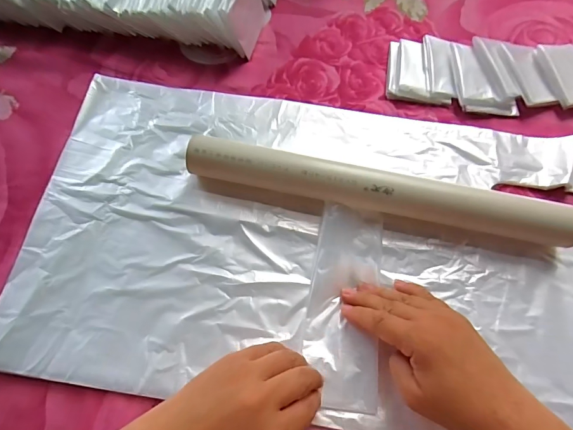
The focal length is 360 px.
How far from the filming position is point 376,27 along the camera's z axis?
1.474 ft

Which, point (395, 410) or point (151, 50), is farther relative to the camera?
point (151, 50)

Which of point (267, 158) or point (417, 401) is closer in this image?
point (417, 401)

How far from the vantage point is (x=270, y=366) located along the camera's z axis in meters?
0.244

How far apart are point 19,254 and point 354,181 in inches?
12.25

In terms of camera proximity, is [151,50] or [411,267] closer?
[411,267]

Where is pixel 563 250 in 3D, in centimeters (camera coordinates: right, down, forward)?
(25.9, 3.3, 33.5)

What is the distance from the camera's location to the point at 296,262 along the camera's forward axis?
1.095 ft

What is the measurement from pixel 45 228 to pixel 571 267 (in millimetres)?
490

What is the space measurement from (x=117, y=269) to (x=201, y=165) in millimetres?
121

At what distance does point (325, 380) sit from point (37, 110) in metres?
0.406

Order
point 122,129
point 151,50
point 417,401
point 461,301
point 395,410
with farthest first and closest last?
point 151,50 → point 122,129 → point 461,301 → point 395,410 → point 417,401

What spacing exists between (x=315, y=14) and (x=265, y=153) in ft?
0.793

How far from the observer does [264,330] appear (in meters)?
0.312

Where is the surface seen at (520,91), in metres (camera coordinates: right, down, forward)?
(0.256, -0.135, 0.392)

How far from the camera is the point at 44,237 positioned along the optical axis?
1.109 feet

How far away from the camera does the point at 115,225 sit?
0.347 metres

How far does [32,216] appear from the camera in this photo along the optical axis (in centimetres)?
34.6

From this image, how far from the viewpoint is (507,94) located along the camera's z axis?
1.283ft

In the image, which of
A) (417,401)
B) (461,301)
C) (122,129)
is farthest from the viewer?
(122,129)

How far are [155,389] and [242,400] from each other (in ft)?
0.352

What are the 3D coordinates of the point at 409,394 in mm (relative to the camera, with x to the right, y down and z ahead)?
(87, 127, 255)

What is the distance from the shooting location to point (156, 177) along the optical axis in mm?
365
